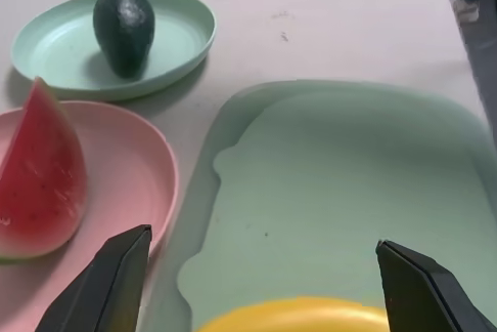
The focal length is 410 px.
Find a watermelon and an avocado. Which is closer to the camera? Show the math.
Watermelon: pixel (34, 206), depth ~ 20.7 cm
Avocado: pixel (123, 14), depth ~ 31.0 cm
Compare the depths: 20.7 < 31.0
Closer to the camera: watermelon
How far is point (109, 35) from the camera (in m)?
0.32
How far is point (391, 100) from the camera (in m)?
0.30
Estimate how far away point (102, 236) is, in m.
0.24
